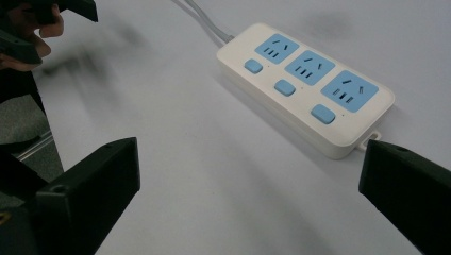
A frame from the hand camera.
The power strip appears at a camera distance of 20.6 cm.
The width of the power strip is 7.6 cm.
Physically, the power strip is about 17.5 cm in length.
